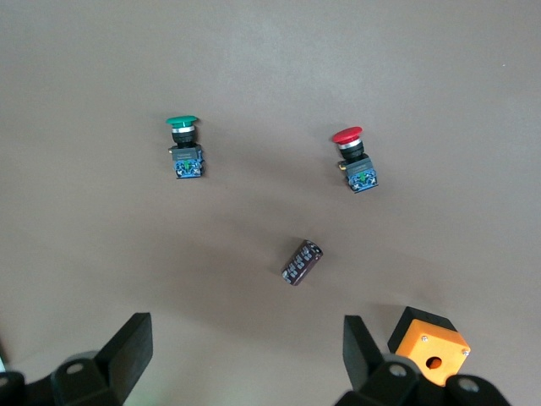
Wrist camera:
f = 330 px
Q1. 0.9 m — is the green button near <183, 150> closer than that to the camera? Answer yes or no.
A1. yes

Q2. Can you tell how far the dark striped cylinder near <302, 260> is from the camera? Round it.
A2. 0.46 m

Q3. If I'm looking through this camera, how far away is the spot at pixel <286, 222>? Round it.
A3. 0.47 m

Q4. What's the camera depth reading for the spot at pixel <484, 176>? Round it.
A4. 0.43 m

